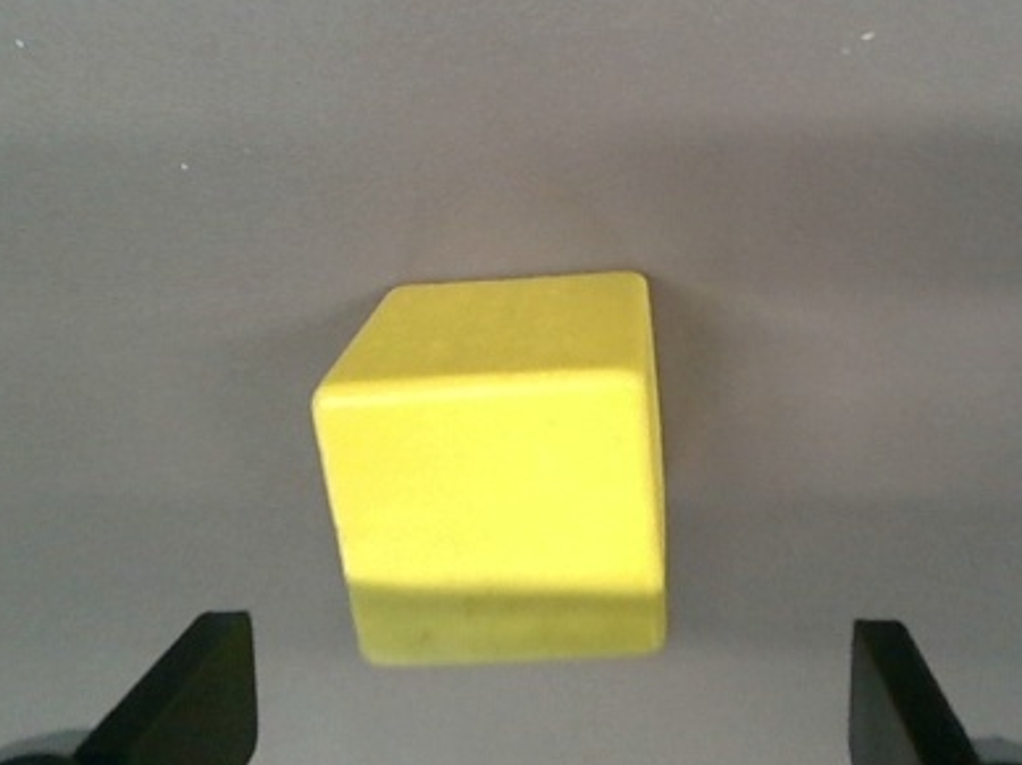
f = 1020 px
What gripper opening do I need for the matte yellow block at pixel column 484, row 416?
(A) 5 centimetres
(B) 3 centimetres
A
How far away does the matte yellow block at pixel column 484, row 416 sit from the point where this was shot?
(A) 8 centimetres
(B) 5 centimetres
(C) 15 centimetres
C
